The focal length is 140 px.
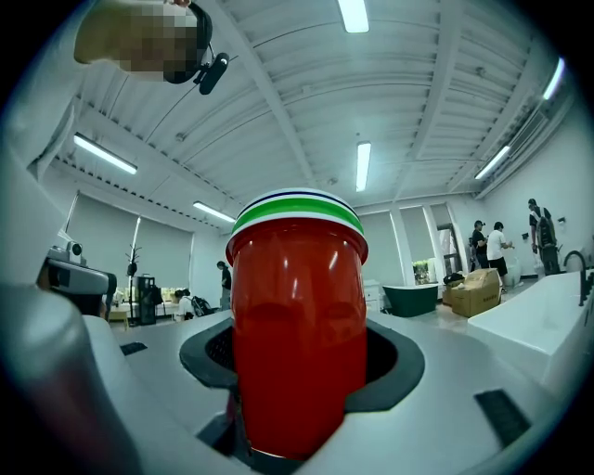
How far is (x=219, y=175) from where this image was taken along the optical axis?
2218 mm

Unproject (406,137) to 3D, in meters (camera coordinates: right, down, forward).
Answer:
(1.673, -1.576, 1.546)

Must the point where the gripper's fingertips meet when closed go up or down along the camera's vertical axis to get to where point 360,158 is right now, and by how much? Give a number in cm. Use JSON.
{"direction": "up", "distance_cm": 117.4}

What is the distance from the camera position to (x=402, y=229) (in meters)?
3.062

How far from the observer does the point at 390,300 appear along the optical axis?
248.9 centimetres

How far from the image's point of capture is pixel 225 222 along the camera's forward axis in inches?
168.84

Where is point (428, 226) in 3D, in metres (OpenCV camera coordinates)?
(3.388, -0.341, 2.874)

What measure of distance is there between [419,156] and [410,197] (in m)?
1.590

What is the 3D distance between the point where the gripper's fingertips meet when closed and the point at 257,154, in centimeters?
233.1

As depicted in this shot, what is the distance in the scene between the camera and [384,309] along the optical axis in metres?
2.503

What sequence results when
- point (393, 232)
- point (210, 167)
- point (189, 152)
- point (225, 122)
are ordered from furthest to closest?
point (393, 232), point (210, 167), point (189, 152), point (225, 122)

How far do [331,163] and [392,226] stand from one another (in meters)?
2.340

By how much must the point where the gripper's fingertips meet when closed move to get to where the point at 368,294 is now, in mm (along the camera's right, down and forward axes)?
(1411, 1052, 2449)

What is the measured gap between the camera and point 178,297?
2215 millimetres

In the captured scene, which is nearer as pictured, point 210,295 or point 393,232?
point 393,232

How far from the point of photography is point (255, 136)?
5.235 ft

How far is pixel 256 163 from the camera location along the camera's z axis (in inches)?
82.31

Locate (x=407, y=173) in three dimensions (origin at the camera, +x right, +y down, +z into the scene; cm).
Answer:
(208.3, -125.6, 212.2)

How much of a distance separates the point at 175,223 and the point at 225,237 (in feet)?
5.946

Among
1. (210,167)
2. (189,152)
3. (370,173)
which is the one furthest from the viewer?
(370,173)

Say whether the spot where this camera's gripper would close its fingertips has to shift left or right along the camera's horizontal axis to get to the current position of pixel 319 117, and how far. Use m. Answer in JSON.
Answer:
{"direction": "right", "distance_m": 0.269}

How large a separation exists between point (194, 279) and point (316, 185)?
428.6 cm

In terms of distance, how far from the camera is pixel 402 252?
2.946 metres

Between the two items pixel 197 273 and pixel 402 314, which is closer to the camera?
pixel 402 314

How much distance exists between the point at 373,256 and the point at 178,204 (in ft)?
16.661

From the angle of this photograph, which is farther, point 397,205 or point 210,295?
point 210,295

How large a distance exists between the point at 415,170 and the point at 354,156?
5.011 feet
